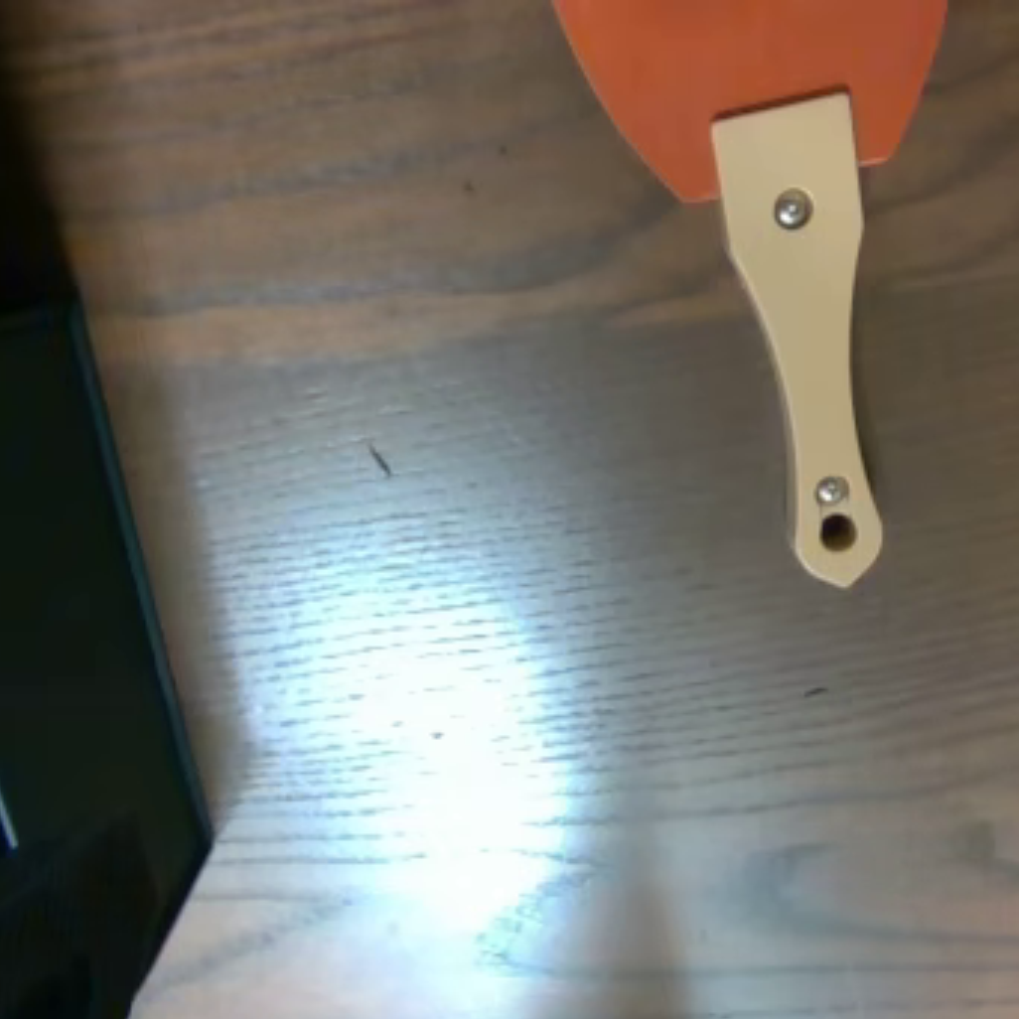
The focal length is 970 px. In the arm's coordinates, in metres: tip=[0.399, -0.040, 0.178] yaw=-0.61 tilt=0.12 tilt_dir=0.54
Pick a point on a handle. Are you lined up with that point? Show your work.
Handle: pixel (782, 147)
Where the gripper would land: (577, 442)
Offset right in the image ≈ 0.049 m
Offset up in the image ≈ 0.077 m
Image right, in the arm's axes = (cos(yaw), sin(yaw)) = (cos(-0.61), sin(-0.61)) = (0.820, -0.573)
Image up, in the arm's axes = (-sin(yaw), cos(yaw)) = (0.573, 0.820)
Move = offset right × image right + offset up × image up = 0.049 × (0.820, -0.573) + 0.077 × (0.573, 0.820) = (0.084, 0.035) m
Goal = tip + move = (0.399, -0.040) + (0.084, 0.035) = (0.483, -0.005) m
Length of the move = √(0.084² + 0.035²) = 0.091 m
Lined up (within 0.02 m)? 0.091 ≥ 0.02, so no
